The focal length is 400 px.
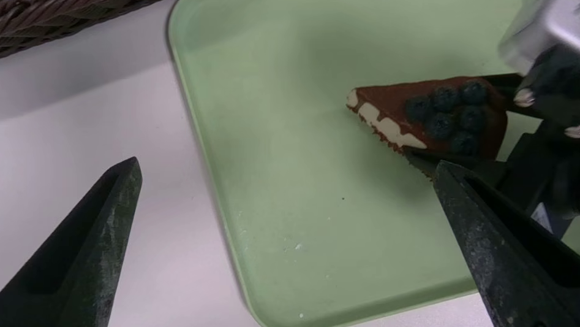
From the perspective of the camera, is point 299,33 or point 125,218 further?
point 299,33

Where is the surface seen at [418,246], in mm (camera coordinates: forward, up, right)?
(292, -60, 92)

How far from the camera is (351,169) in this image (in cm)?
29.7

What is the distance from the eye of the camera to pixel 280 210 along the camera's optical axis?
297mm

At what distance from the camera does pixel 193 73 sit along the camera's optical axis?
0.304 meters

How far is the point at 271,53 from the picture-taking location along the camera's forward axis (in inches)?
11.92

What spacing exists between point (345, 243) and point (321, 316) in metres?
0.057

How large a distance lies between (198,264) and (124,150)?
0.350 feet

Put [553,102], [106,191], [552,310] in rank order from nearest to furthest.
[552,310] < [106,191] < [553,102]

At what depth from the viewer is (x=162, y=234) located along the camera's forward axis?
299 millimetres

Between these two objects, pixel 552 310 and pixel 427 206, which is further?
pixel 427 206

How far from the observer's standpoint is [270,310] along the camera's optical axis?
29.2cm

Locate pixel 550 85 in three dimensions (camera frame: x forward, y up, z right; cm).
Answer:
(15.9, 2.9, 9.9)

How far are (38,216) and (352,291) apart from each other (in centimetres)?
25.6

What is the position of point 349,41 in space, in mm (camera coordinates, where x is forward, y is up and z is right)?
(302, 90, 43)

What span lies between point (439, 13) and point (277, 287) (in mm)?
233

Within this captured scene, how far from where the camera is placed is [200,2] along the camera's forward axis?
0.999 feet

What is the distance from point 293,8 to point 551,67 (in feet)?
0.628

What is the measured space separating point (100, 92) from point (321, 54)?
17.6 centimetres

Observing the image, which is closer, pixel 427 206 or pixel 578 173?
pixel 578 173

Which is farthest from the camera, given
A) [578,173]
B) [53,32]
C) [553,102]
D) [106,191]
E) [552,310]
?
[53,32]

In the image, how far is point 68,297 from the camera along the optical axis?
2.69 inches

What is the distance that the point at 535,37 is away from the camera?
164mm
